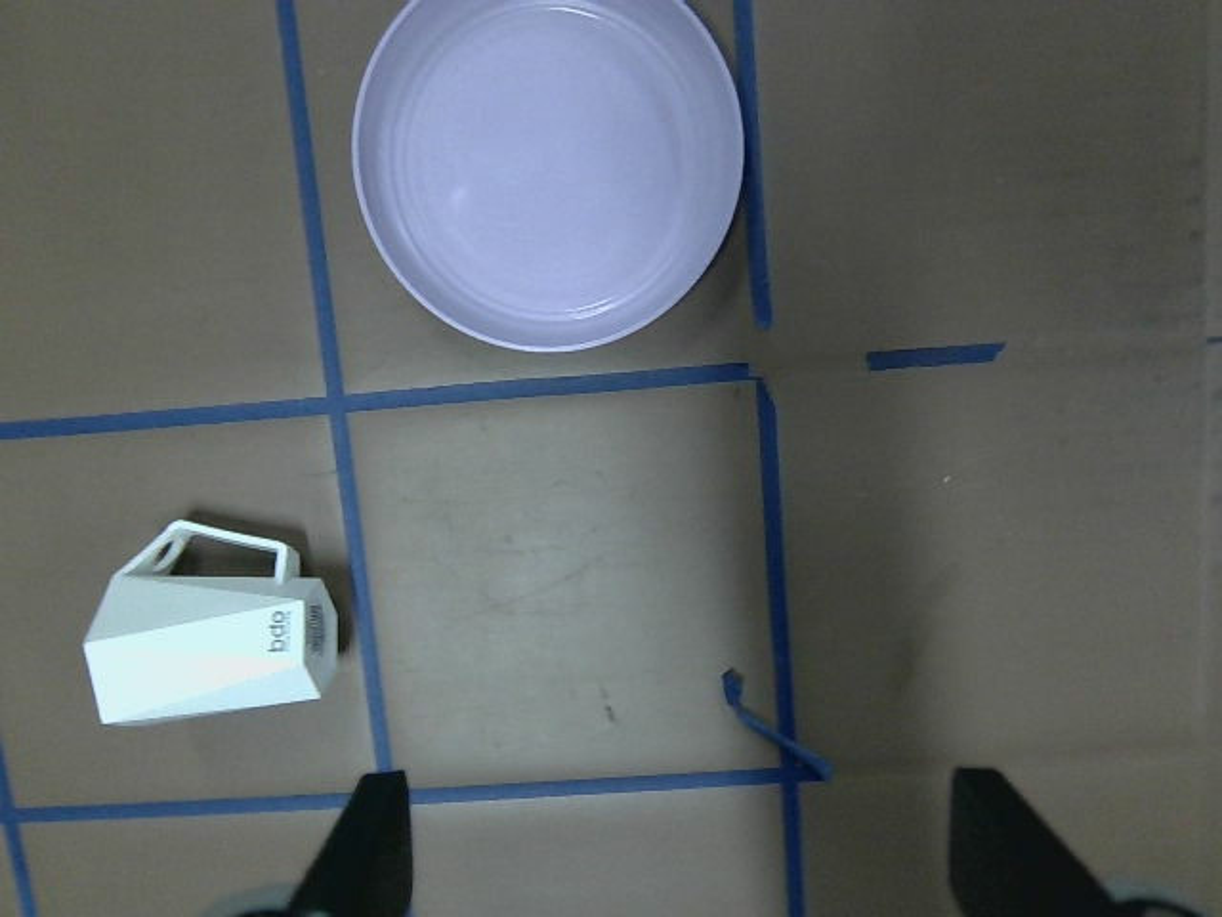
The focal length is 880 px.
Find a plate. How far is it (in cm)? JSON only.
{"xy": [548, 148], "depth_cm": 46.5}
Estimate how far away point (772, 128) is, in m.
0.464
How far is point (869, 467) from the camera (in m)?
0.491
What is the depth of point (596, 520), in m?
0.501
